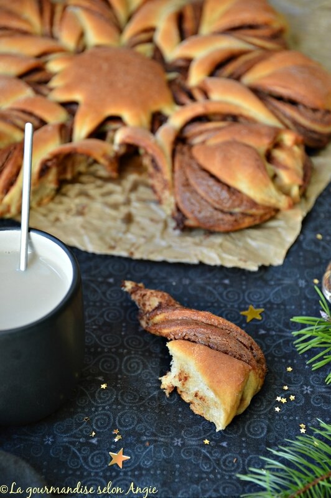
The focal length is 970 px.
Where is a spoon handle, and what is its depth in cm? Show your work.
Location: (25, 195)
Endpoints: (23, 271), (29, 122)
Span in the image = √((29 − 23)² + (271 − 122)²) = 149 px
Physical span ≈ 9.4 cm
Depth = focal length × physical span / span in the image = 970 × 9.4 / 149 = 61.2 cm
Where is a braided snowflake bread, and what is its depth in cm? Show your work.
Location: (202, 355)
Endpoints: (129, 281), (247, 405)
Span in the image = √((247 − 129)² + (405 − 281)²) = 171 px
Physical span ≈ 11.6 cm
Depth = focal length × physical span / span in the image = 970 × 11.6 / 171 = 65.8 cm
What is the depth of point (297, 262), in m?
0.775
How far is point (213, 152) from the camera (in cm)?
78.1
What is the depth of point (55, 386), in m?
0.618
